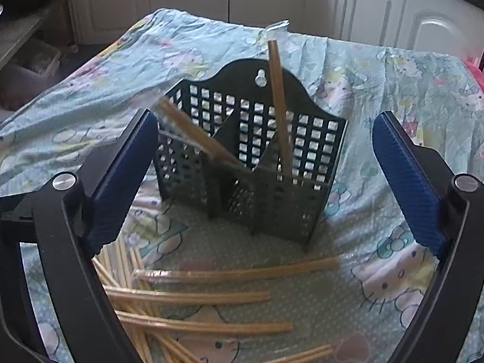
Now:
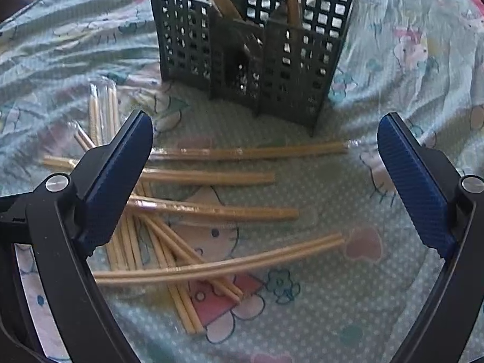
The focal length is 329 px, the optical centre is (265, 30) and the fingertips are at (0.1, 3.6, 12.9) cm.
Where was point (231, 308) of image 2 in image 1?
out of view
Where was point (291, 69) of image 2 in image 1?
[284, 186]
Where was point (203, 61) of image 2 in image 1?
[199, 188]
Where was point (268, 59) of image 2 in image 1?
[261, 184]
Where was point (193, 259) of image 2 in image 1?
out of view
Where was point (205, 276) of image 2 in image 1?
out of view
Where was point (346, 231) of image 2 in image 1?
[336, 341]
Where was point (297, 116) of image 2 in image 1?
[292, 234]
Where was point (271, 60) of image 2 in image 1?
[264, 184]
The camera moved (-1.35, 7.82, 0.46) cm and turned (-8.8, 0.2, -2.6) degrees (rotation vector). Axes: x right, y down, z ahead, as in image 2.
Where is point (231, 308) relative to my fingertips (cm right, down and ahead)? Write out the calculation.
Same point in image 1: out of view, so can't triangulate
Estimated depth ~ 15.5 cm
Right of the camera ~ -2.2 cm
Down from the camera ~ 18.0 cm
Offset = (right, down, depth) - fingertips = (-2.2, 18.0, 15.5) - (0.1, 3.6, 12.9) = (-2.3, 14.4, 2.6) cm
Between the fingers? no
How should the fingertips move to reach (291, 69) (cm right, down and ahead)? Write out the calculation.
Same point in image 1: (284, 186)
Lens distortion: too large to triangulate
Estimated depth ~ 27.5 cm
Right of the camera = (x - centre x) * depth / focal length = (291 - 265) * 27.5 / 329 = 2.2 cm
Down from the camera = (y - centre y) * depth / focal length = (69 - 30) * 27.5 / 329 = 3.3 cm
Offset = (right, down, depth) - fingertips = (2.2, 3.3, 27.5) - (0.1, 3.6, 12.9) = (2.1, -0.3, 14.6) cm
Between the fingers? no
